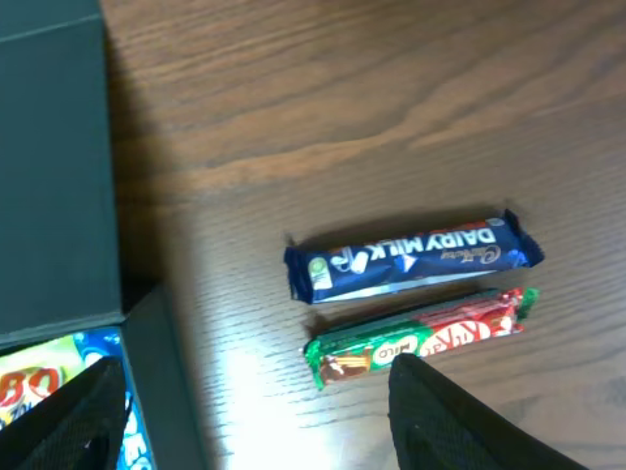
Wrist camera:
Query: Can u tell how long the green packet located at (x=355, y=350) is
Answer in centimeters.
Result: About 14.1 centimeters
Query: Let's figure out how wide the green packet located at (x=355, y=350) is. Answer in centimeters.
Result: About 2.8 centimeters
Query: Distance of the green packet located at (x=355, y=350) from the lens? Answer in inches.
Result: About 10.1 inches
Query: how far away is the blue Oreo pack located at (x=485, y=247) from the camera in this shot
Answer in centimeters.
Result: About 24.2 centimeters
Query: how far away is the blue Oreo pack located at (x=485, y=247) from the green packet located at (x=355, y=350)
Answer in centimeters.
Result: About 9.6 centimeters
